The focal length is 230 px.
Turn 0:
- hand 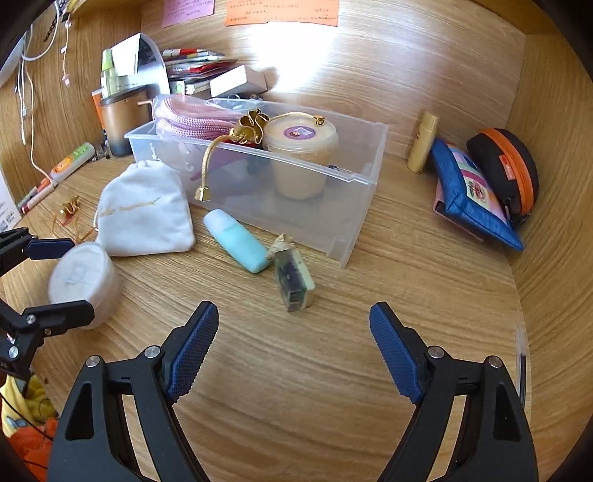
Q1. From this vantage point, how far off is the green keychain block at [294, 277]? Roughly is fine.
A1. From the viewpoint of this photo, the green keychain block at [294, 277] is 0.14 m away.

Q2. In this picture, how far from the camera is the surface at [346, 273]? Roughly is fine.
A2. The image puts the surface at [346, 273] at a depth of 0.18 m.

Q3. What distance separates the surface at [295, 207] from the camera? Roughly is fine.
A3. Seen from the camera, the surface at [295, 207] lies at a depth of 0.16 m.

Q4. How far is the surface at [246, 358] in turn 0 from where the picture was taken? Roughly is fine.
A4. The surface at [246, 358] in turn 0 sits 0.12 m from the camera.

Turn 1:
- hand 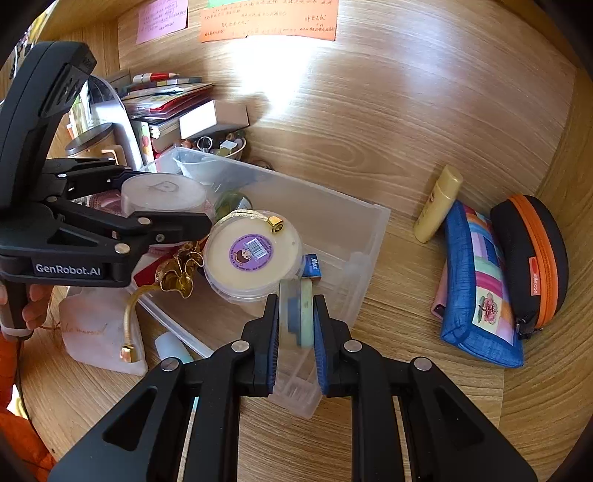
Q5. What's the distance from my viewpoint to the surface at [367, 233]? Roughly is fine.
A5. The camera sees the surface at [367, 233] at a depth of 0.20 m.

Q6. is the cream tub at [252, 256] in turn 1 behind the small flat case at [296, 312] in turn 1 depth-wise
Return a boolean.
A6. true

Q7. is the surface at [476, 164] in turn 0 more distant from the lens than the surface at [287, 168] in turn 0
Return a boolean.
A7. true

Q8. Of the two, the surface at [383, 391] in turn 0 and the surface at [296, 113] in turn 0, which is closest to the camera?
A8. Of the surface at [383, 391] in turn 0 and the surface at [296, 113] in turn 0, the camera is closer to the surface at [383, 391] in turn 0.

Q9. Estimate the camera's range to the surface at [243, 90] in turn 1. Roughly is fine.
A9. The estimated depth of the surface at [243, 90] in turn 1 from the camera is 0.27 m.

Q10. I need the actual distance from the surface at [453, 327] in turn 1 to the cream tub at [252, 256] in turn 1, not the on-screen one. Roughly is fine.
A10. The vector from the surface at [453, 327] in turn 1 to the cream tub at [252, 256] in turn 1 has a length of 0.16 m.

